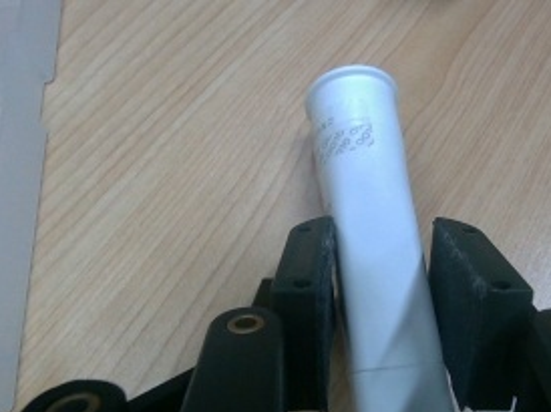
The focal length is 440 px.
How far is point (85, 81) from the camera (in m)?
0.15
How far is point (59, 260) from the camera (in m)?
0.12
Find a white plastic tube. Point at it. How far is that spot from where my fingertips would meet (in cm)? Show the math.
Where the fingertips would meet: pixel (379, 270), depth ≈ 11.4 cm
White plastic tube: pixel (403, 396), depth ≈ 8.0 cm
Forward = object depth - fingertip depth = 8.0 - 11.4 = -3.4 cm
Right of the fingertips ≈ 0.2 cm
Down from the fingertips ≈ 2.1 cm
Total distance = sqrt(forward^2 + right^2 + down^2) = sqrt((-3.4)^2 + 0.2^2 + 2.1^2) = 4.0 cm
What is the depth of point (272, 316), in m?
0.07
